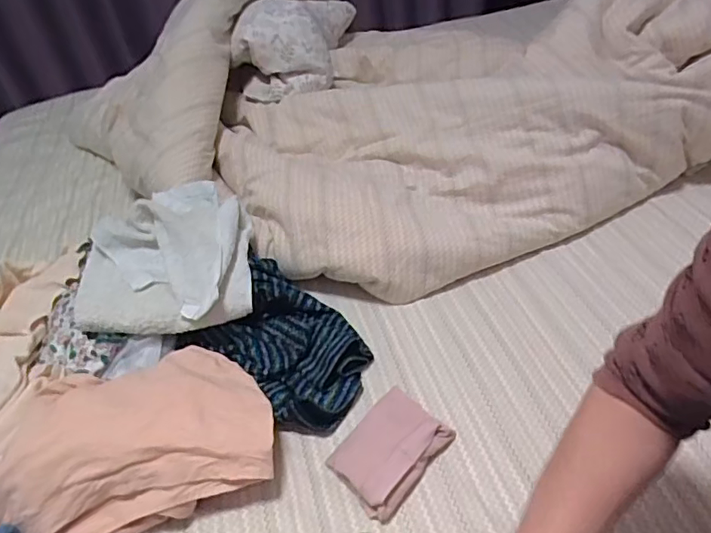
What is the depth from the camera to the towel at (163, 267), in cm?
78.9
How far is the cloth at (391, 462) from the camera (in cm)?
62.4
